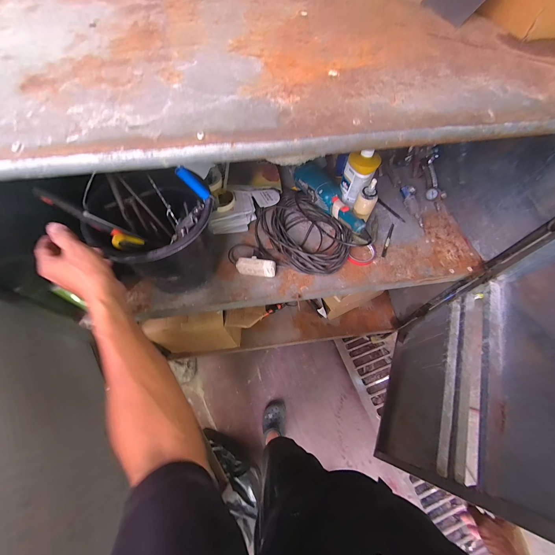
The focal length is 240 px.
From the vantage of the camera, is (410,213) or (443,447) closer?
(443,447)

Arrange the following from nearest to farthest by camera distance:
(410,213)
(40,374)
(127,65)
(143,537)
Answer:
(143,537) → (127,65) → (40,374) → (410,213)

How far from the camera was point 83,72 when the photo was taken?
30.1cm

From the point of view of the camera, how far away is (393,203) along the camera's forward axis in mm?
846

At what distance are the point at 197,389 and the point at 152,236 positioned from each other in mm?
1073

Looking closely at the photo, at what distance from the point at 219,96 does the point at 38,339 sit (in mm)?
508

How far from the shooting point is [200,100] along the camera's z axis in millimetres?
276

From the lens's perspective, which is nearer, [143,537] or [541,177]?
[143,537]

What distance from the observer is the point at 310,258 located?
67.3cm

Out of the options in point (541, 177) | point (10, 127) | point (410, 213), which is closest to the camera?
point (10, 127)

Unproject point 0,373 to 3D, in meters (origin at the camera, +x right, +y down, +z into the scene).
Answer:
(-0.398, 0.138, 0.347)

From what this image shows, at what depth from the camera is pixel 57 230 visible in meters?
0.354

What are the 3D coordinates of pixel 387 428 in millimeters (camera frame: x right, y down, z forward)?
(444, 611, 975)

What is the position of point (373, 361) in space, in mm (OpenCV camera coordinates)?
(582, 513, 1466)

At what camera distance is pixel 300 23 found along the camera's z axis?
0.391 meters

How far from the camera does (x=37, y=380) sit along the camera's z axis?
394 millimetres

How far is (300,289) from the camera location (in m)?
0.680

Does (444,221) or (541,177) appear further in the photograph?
(444,221)

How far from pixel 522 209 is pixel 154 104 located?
0.851 metres

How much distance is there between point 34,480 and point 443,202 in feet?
3.755

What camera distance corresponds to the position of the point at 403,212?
0.818m

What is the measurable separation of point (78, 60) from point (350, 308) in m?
1.120

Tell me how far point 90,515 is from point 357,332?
103.9cm
